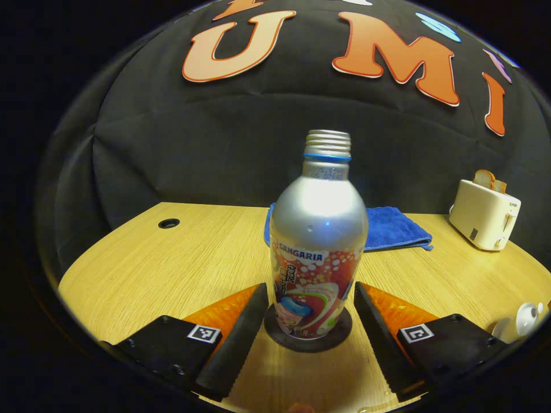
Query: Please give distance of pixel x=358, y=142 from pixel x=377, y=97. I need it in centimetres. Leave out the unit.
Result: 12.9
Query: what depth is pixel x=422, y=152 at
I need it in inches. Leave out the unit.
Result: 12.7
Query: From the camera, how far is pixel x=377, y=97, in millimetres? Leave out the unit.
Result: 277
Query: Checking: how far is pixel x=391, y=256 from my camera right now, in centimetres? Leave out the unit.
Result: 24.5
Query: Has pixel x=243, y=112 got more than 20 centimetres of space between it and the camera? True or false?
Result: True
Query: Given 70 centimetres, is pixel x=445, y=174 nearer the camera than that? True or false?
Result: True
